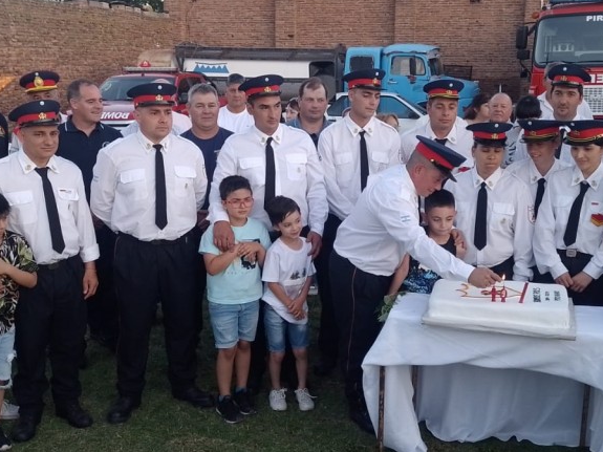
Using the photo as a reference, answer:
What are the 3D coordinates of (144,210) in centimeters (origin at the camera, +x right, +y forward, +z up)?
(-95, 436, 10)

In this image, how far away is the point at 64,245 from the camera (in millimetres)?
4125

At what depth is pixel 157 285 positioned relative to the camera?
14.8 ft

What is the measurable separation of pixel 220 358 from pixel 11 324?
1.25 metres

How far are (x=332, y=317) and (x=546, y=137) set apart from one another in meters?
2.02

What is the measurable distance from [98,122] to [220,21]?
1967cm

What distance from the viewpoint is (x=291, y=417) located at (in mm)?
4505

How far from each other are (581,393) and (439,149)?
1.64 meters

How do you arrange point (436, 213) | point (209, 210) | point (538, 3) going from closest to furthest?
1. point (436, 213)
2. point (209, 210)
3. point (538, 3)

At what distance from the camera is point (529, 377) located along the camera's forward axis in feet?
13.3

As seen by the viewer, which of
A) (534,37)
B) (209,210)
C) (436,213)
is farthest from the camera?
(534,37)

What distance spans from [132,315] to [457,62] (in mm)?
19551

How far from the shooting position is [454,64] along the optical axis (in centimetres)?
2220

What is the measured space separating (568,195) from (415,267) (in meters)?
1.01

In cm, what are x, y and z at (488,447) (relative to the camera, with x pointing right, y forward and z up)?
(108, 408, -128)

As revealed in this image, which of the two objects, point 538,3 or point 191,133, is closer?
point 191,133

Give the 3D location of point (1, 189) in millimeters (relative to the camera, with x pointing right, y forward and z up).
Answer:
(-1669, 4016, 204)

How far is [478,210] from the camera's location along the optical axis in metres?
4.24

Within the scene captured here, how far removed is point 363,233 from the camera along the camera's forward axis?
421 centimetres

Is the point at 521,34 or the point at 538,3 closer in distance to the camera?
the point at 521,34

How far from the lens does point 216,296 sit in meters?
4.47

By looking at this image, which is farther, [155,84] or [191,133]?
[191,133]

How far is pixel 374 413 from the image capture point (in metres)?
3.88
